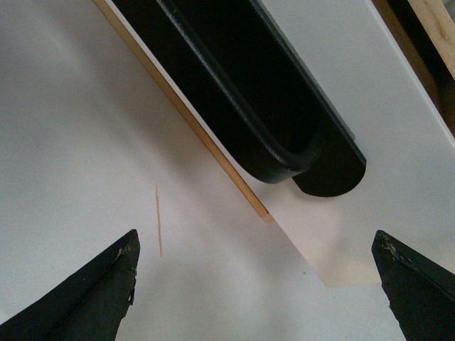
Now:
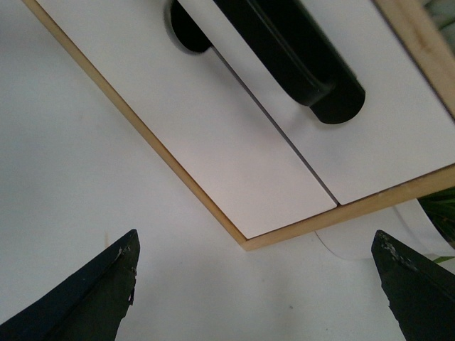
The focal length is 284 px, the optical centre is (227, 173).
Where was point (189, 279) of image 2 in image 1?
[219, 240]
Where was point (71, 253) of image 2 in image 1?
[126, 205]
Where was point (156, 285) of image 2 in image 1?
[193, 242]
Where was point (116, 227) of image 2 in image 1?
[161, 189]
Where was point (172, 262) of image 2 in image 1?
[206, 224]
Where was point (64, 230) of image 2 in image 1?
[120, 185]
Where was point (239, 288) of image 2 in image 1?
[260, 254]
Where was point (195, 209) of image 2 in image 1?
[225, 182]
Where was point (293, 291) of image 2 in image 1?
[306, 264]
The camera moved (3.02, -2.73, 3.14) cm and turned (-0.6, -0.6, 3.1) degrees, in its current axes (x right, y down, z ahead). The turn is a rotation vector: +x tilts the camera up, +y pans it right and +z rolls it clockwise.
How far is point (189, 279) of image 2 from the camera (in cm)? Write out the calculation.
Match in image 1: (219, 240)
Lens distortion: small
With the camera's turn undone = (219, 240) rotated by (0.6, 0.6, -3.1) degrees = (226, 237)
Parallax in y = 237 - 279 = -42 px
Pixels from centre = 237 - 173 = 64 px
Depth = (focal length × move down - pixels from centre × move ahead) / parallax = (284 × (-2.73) - 64 × 3.14) / (-42) = (-775.32 - 200.96) / (-42) = -976.28 / (-42) = 23.2 cm
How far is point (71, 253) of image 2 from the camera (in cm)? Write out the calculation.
Match in image 1: (126, 205)
Lens distortion: small
With the camera's turn undone = (126, 205) rotated by (0.6, 0.6, -3.1) degrees = (131, 207)
Parallax in x = 131 - 71 = 60 px
Pixels from centre = 131 - 227 = -96 px
Depth = (focal length × move right - pixels from centre × move ahead) / parallax = (284 × 3.02 - (-96) × 3.14) / 60 = (857.68 - (-301.44)) / 60 = 1159.12 / 60 = 19.3 cm
